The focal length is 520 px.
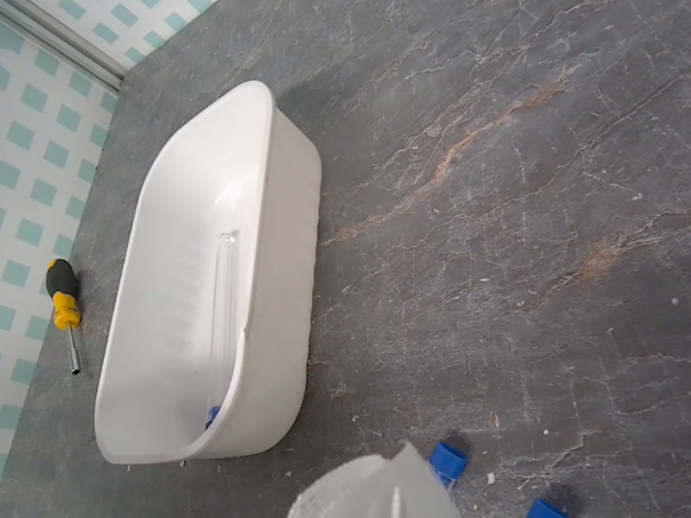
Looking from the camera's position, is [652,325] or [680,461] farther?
[652,325]

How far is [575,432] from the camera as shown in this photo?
0.699 ft

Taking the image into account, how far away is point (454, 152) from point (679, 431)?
186 mm

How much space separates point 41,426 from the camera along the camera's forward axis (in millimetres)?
586

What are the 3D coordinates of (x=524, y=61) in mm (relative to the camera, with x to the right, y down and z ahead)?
(102, -103, 308)

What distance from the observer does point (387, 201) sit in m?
0.34

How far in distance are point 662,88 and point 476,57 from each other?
11.7 cm

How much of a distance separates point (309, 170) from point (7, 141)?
60.7 cm

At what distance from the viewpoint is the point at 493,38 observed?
331 millimetres

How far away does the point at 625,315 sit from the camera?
218mm

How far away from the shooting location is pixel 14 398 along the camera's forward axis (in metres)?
0.71

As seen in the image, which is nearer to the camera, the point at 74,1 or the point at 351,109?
the point at 351,109

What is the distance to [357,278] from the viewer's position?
33.2 centimetres

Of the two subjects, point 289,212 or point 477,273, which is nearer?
point 477,273

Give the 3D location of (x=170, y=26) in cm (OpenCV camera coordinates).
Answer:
(-25.0, -30.5, 78.2)

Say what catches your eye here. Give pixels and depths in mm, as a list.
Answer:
- tray tube (222, 302): 419 mm

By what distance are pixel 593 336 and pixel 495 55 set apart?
0.18 m

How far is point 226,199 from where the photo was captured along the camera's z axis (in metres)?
0.47
